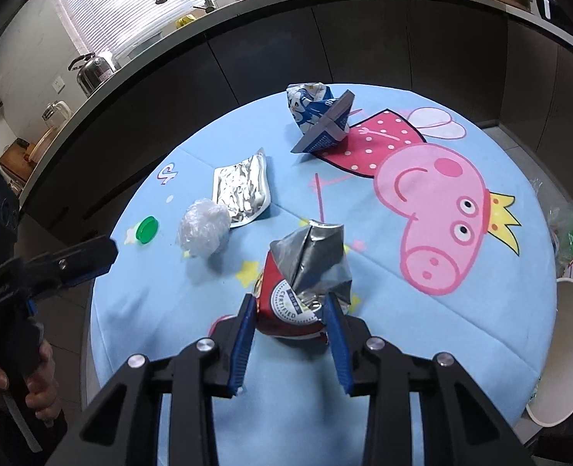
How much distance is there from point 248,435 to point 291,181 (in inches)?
8.88

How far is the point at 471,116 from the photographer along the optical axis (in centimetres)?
83.9

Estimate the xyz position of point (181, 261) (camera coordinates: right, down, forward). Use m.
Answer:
(-0.107, 0.028, 0.224)

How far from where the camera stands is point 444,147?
7.69 inches

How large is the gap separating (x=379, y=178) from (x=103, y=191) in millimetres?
1138

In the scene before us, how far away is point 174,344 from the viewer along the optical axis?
6.80 inches

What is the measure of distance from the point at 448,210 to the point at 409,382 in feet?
0.498

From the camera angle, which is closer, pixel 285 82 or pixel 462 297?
pixel 462 297

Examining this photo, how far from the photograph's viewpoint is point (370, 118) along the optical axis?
0.844ft

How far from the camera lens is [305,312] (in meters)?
0.118

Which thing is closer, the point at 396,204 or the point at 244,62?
the point at 396,204

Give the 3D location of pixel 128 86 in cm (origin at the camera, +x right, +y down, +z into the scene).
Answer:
(-53.5, -49.6, 54.9)

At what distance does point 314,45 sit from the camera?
587 millimetres

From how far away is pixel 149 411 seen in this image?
0.051 metres

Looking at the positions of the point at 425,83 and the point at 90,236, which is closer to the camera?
the point at 425,83

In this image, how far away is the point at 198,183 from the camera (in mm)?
292

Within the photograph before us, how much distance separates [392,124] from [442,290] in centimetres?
20.1
